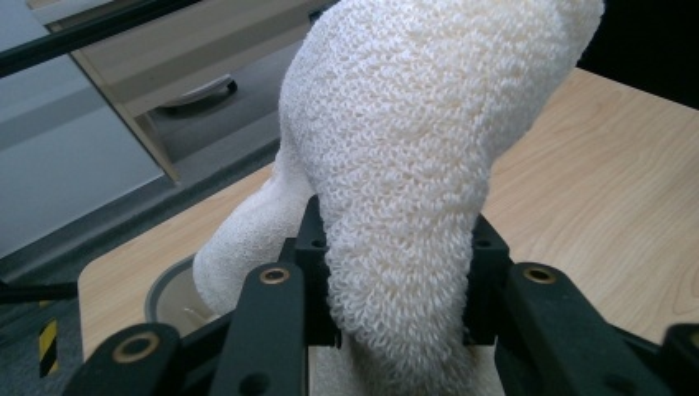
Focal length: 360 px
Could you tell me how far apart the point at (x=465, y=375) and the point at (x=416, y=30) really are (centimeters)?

7.5 centimeters

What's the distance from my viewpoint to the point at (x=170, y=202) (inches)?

55.2 inches

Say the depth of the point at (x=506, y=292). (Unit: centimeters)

7.3 centimeters

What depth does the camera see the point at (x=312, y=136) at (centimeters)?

9.0 centimeters

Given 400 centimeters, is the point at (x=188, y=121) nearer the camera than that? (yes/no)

yes

